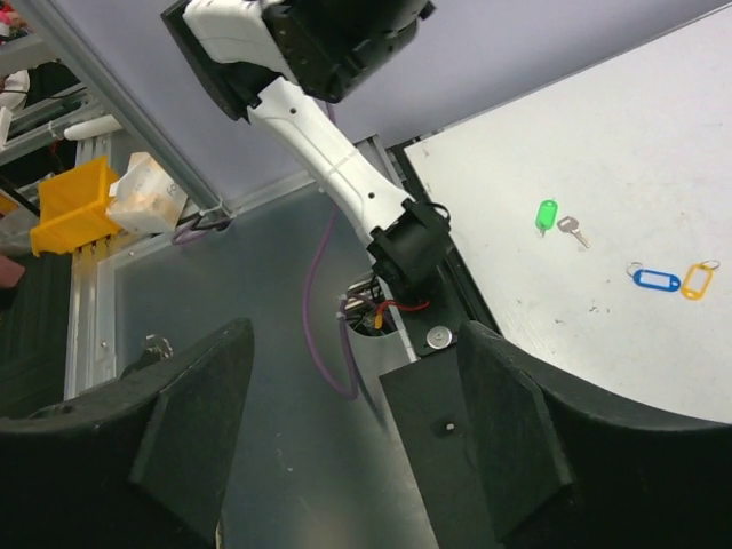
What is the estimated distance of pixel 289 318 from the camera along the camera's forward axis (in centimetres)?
63.2

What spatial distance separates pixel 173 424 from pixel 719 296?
0.600 metres

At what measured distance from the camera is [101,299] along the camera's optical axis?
74.8 centimetres

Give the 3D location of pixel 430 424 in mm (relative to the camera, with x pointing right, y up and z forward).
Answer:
(76, -173, 511)

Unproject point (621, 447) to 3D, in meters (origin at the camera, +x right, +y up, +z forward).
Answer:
(0.034, -0.023, 0.058)

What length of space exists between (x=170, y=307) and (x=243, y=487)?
0.304 meters

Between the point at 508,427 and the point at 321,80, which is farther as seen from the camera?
the point at 321,80

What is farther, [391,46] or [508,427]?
[391,46]

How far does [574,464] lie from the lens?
0.071 m

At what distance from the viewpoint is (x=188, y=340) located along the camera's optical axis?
659mm

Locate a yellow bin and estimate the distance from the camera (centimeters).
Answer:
[74, 206], 80.5 centimeters

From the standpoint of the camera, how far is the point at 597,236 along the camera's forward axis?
57.2 centimetres

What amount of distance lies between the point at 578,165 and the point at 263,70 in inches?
17.56

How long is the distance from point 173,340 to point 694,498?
69.8cm

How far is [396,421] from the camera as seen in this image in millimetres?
524

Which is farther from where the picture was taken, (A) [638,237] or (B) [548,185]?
(B) [548,185]

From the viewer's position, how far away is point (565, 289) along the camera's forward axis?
1.805ft

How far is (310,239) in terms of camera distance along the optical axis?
27.16 inches
